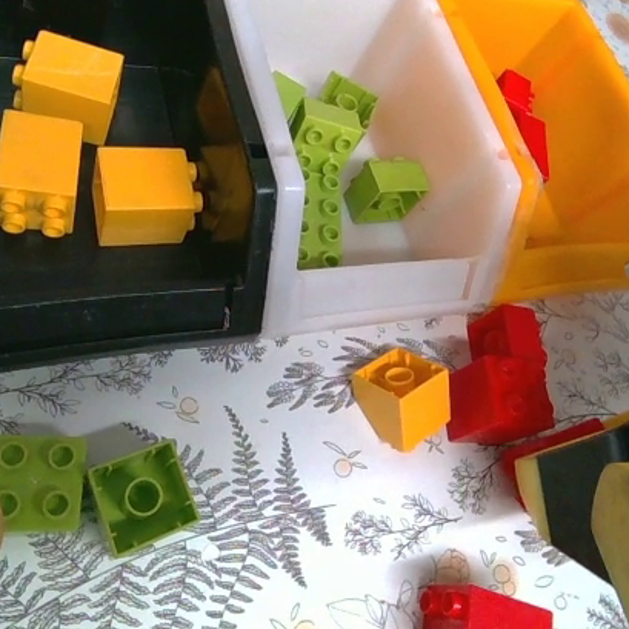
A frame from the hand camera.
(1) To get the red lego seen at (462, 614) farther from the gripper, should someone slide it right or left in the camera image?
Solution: right
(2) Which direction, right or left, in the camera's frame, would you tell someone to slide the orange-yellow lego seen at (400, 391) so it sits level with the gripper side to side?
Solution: left
